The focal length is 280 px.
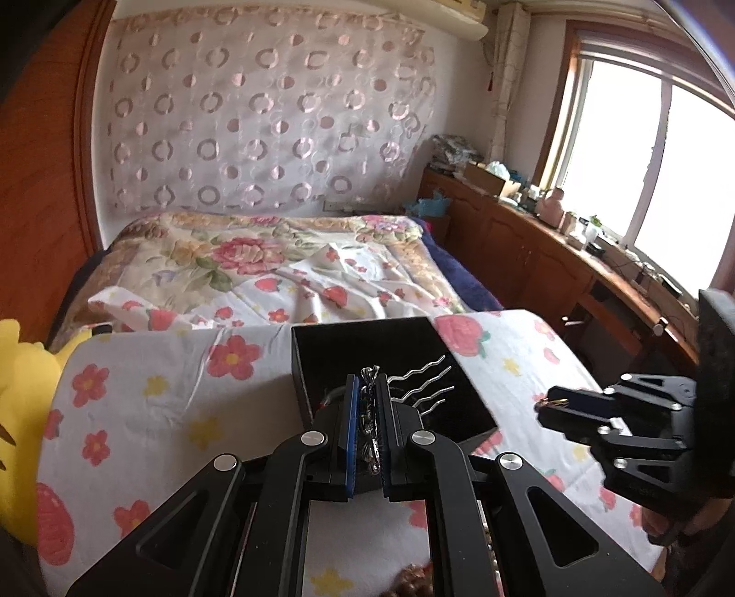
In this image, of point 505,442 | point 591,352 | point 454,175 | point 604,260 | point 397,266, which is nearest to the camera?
point 505,442

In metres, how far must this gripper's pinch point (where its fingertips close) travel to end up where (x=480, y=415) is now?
0.115

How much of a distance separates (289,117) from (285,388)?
1840mm

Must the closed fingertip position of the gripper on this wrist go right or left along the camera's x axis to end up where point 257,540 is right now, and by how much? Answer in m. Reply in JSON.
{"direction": "left", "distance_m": 0.022}

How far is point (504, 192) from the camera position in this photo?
1.486 meters

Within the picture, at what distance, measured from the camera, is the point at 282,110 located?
4.608 ft

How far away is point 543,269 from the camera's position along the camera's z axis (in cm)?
123.4

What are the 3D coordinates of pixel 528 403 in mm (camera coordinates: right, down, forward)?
(183, 104, 273)

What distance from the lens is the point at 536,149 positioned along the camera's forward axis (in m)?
1.464

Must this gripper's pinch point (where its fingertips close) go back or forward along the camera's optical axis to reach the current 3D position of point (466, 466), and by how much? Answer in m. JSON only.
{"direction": "back", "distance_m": 0.063}

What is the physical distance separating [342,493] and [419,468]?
0.023 m

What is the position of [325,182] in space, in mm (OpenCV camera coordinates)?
(-293, -926, 1848)

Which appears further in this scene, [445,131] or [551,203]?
[445,131]

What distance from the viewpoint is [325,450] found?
2.96 inches

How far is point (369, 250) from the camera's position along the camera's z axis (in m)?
1.095

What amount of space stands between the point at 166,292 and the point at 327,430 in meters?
0.811

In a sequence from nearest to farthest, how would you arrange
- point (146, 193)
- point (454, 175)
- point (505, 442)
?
1. point (505, 442)
2. point (146, 193)
3. point (454, 175)

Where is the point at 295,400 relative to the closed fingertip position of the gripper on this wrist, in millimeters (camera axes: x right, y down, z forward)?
(-62, 42, 102)

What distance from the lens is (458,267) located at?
1122 mm

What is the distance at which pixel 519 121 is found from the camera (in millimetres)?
1505

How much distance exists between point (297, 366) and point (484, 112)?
2392mm

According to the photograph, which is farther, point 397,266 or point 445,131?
point 445,131

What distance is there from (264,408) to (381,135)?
2009 mm

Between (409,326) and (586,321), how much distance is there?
1.192m

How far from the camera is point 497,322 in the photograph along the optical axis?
0.387 meters

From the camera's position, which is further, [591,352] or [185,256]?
[591,352]

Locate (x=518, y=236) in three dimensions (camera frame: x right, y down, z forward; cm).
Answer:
(83.5, -41.7, 136.3)
